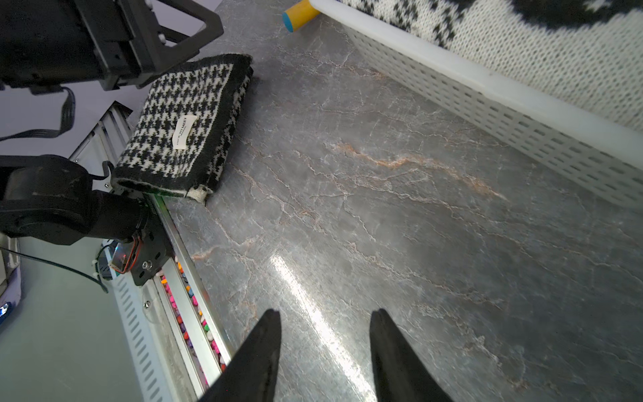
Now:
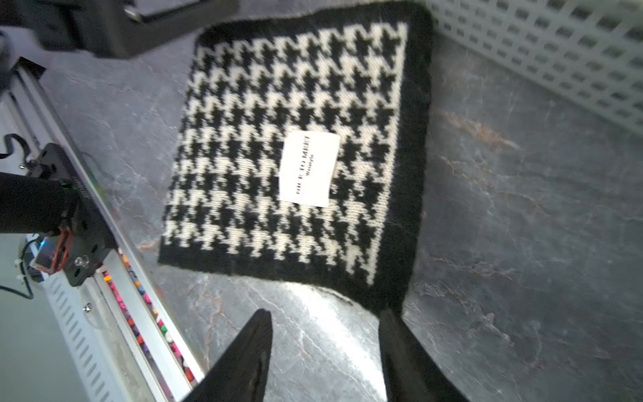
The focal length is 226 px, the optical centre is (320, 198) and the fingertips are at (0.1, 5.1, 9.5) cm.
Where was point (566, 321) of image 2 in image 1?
[546, 348]
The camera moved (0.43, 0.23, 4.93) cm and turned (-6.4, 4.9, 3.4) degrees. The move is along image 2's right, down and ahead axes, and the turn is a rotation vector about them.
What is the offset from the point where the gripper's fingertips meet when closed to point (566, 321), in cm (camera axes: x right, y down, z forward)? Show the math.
Same point in image 1: (546, 348)
Lens distortion: small
With the camera's turn undone = (546, 348) rotated by (6.4, -4.9, -3.4) degrees = (506, 294)
Parallax in x = 506 − 566 = -60 px
Pixels from centre = 506 − 320 = 186 px
Depth = (focal length × move right − pixels from centre × move ahead) ÷ parallax = (226 × 0.43 − 186 × 4.93) ÷ (-60) = (97.18 − 916.98) ÷ (-60) = -819.8 ÷ (-60) = 13.7 cm
Right of the camera ≈ 15.0 cm
Down from the camera ≈ 7.0 cm
From the fingertips = (right, down, depth) − fingertips = (15.0, 7.0, 13.7) − (0.1, 5.1, 9.5) = (14.9, 1.9, 4.2) cm
Between the fingers? no
